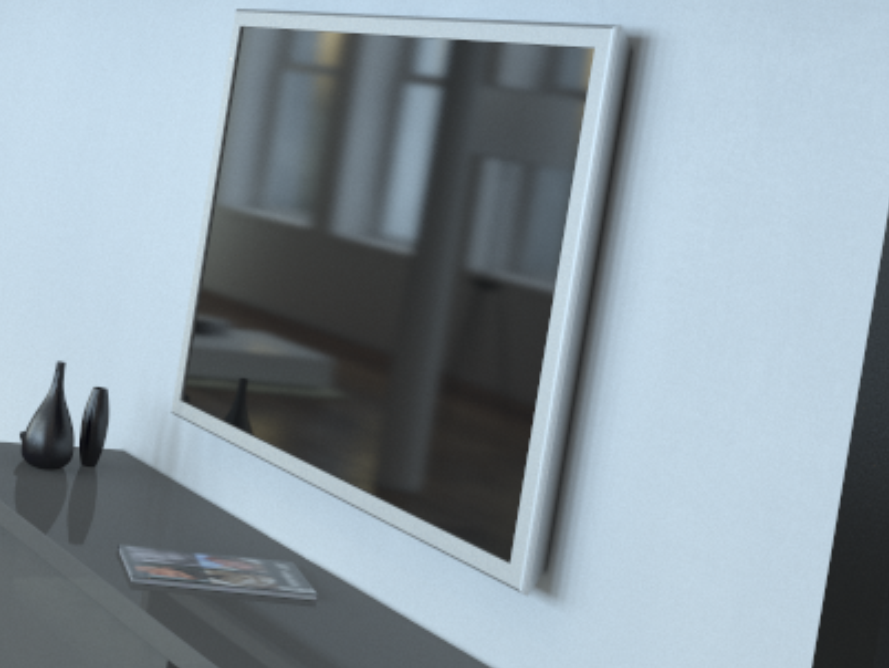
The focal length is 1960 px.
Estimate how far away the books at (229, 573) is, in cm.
321.1
